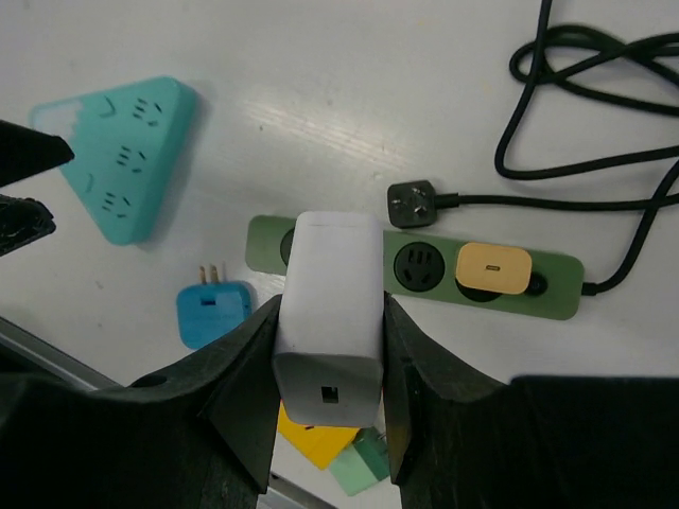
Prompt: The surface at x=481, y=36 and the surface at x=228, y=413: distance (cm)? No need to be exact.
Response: 33 centimetres or so.

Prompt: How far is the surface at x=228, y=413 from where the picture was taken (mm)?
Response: That's 75 millimetres.

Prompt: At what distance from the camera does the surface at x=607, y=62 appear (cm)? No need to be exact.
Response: It's 29 centimetres away.

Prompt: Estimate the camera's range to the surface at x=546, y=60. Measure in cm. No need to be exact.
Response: I'd estimate 30 centimetres.

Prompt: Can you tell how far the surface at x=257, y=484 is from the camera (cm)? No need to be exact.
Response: I'd estimate 10 centimetres.

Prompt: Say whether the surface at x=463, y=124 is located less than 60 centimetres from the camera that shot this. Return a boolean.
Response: true

